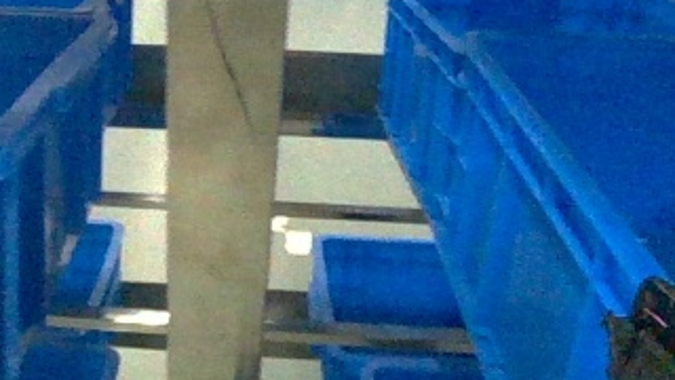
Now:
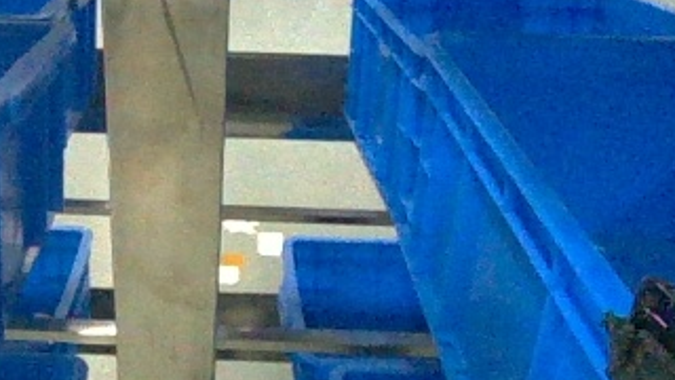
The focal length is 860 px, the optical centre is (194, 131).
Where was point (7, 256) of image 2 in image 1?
[49, 243]
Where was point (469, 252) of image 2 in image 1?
[506, 246]
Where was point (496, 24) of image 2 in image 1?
[532, 24]
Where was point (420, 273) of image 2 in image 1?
[456, 267]
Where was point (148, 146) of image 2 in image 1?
[205, 129]
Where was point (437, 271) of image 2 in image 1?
[473, 266]
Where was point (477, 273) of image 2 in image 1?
[515, 267]
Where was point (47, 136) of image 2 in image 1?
[88, 127]
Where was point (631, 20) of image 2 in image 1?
[670, 22]
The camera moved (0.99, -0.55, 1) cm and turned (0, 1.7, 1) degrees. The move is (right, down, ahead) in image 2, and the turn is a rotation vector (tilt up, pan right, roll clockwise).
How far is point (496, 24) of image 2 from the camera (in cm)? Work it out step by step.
Match in image 1: (532, 24)
Lens distortion: small
Without the rotation = (532, 24) rotated by (0, -1.7, -1) degrees = (501, 20)
Shift in x = 501 − 496 = 5 px, too small to triangulate
Estimated depth ≈ 106.5 cm
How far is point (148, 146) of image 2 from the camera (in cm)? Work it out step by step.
Match in image 1: (205, 129)
Lens distortion: small
Without the rotation = (205, 129) rotated by (0, -1.7, -1) degrees = (179, 129)
Shift in x = 179 − 148 = 31 px
Pixels from centre = 179 − 194 = -15 px
Depth = (focal length × move right − pixels from centre × move ahead) ÷ shift = (860 × 0.99 − (-15) × 1) ÷ 31 = (851.4 − (-15)) ÷ 31 = 866.4 ÷ 31 = 27.9 cm
